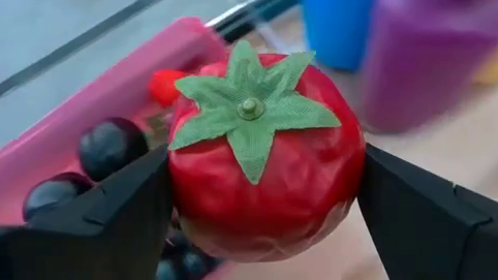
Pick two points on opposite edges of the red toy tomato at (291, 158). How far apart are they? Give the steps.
Real size ≈ 5.2 cm
Edge pixels: (172, 142), (362, 168)
Size in pixels = sqrt((362 - 172)^2 + (168 - 142)^2) = 192 px
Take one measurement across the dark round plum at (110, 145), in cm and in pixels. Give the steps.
Real size ≈ 5.4 cm
Edge pixels: (81, 164), (138, 128)
Size in pixels = sqrt((138 - 81)^2 + (164 - 128)^2) = 67 px
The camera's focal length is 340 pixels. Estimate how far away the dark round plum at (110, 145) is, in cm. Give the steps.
Depth = focal length * real size / size in pixels = 340 * 5.4 / 67 = 27.4 cm
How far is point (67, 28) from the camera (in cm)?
167.9
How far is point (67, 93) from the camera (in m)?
1.485
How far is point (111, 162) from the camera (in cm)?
27.0
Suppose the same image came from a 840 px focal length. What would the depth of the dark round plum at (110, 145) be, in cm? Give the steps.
Depth = focal length * real size / size in pixels = 840 * 5.4 / 67 = 67.7 cm
